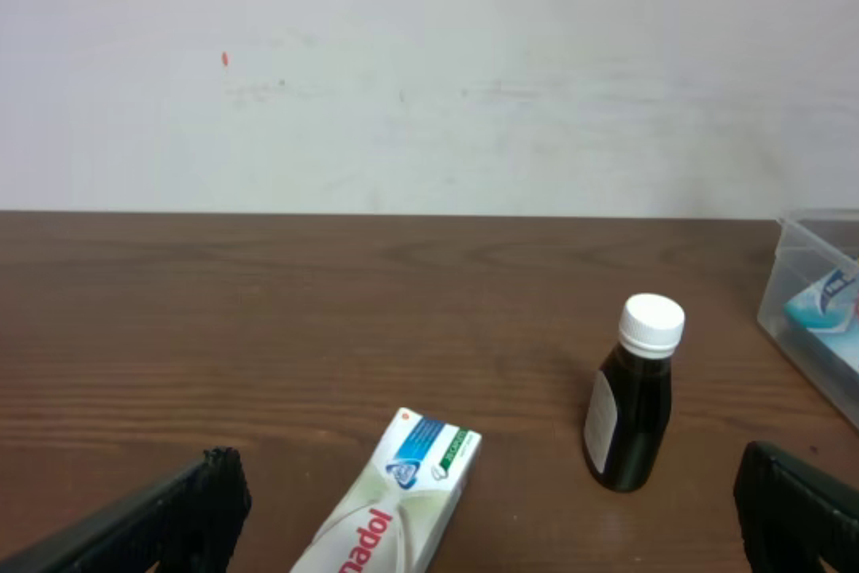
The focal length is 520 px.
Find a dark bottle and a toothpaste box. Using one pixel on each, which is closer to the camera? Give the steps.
Dark bottle: at (629, 406), depth ≈ 26.6 cm
Toothpaste box: at (382, 530), depth ≈ 23.4 cm
Depths: 23.4 < 26.6
Answer: toothpaste box
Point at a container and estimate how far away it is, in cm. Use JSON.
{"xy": [831, 252], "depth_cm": 35.1}
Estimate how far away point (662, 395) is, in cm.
26.5
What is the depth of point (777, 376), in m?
0.390
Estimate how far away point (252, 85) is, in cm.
53.7
